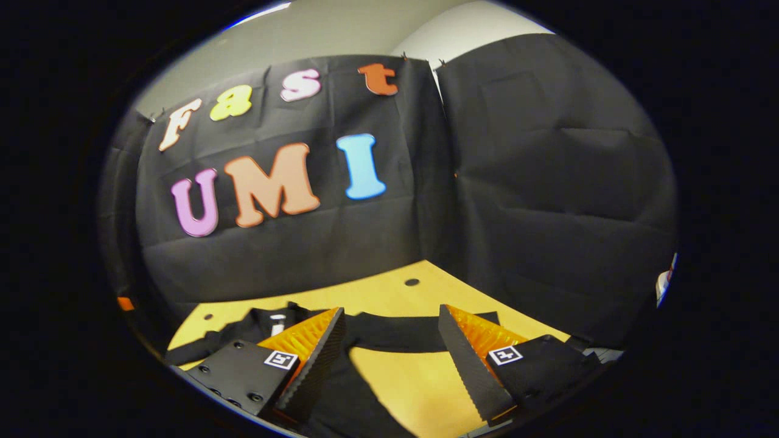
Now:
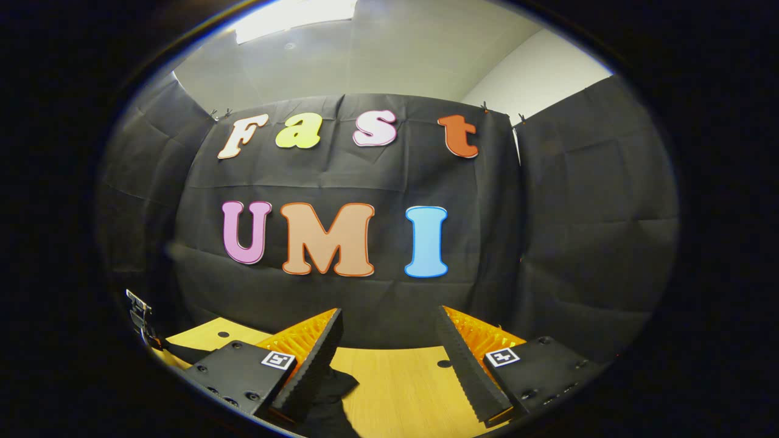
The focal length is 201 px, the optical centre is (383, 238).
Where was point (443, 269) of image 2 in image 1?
[381, 187]
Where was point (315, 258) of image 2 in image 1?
[264, 204]
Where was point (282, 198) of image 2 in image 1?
[224, 161]
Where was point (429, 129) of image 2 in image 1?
[350, 78]
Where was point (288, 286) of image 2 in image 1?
[247, 240]
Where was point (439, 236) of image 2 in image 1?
[371, 158]
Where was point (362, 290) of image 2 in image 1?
[313, 223]
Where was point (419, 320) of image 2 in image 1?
[374, 240]
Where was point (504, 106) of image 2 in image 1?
[425, 56]
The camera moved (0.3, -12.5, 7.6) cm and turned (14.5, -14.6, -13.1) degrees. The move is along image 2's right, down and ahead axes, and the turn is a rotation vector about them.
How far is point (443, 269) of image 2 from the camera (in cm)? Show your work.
Match in image 1: (381, 187)
Lens distortion: too large to triangulate
Estimated depth ≈ 70.1 cm
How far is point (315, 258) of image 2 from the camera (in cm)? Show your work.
Match in image 1: (264, 204)
Lens distortion: too large to triangulate
Estimated depth ≈ 68.6 cm
